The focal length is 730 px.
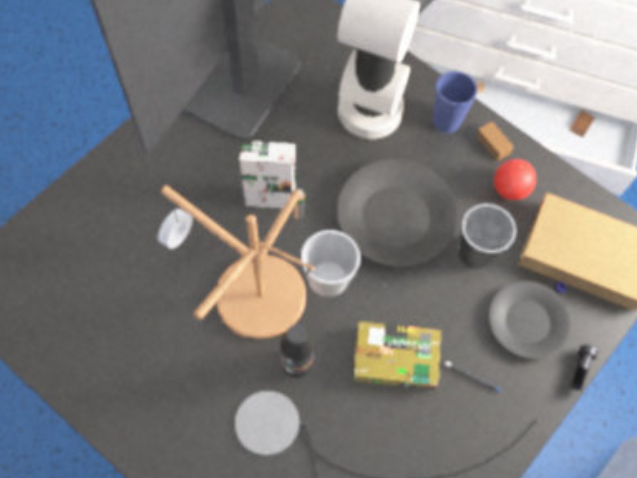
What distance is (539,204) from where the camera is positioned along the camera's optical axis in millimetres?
1352

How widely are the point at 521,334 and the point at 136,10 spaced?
0.790 meters

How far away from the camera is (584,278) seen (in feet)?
4.101

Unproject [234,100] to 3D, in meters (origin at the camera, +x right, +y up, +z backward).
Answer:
(-0.160, 0.263, -1.429)

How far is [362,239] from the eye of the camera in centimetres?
130.3

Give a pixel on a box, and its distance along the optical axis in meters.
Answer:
(591,251), 1.273 meters

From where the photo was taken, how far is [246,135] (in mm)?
1395

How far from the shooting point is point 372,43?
1.149m

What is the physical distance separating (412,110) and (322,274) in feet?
1.556

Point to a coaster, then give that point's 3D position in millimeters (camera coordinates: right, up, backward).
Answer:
(267, 422), at (-82, -296, -1162)

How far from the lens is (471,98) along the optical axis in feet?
4.365

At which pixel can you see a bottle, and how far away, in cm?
(297, 351), 109.4 cm

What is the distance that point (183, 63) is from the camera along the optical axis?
1.205 metres

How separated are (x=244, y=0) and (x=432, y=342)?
64.5 cm

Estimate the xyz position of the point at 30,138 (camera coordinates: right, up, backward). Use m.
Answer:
(-0.954, 0.329, -2.482)

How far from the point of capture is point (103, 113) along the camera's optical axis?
2534mm

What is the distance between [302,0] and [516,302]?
0.769m
